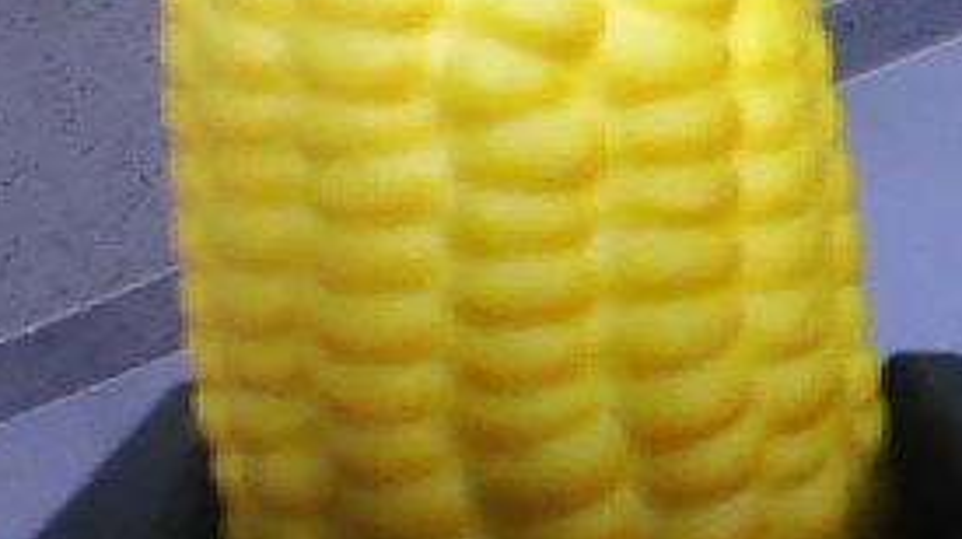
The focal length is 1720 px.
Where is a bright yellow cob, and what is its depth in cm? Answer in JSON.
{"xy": [522, 253], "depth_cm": 9.0}
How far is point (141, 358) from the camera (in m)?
0.589
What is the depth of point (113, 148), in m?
0.594
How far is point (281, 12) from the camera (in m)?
0.091
